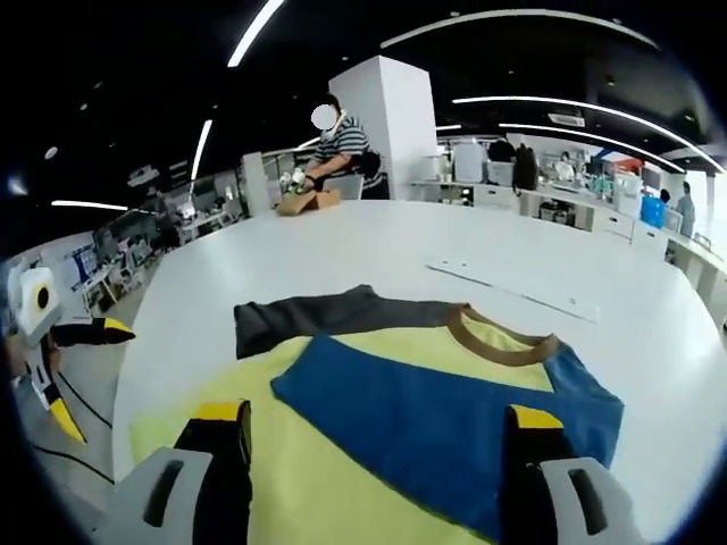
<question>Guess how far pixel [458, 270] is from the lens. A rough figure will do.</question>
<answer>39 cm</answer>
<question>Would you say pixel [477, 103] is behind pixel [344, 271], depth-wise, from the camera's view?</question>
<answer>Yep</answer>
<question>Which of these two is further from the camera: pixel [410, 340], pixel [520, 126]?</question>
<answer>Pixel [520, 126]</answer>
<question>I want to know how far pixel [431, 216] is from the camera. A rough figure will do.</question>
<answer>74 cm</answer>
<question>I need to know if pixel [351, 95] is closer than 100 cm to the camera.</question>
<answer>Nope</answer>
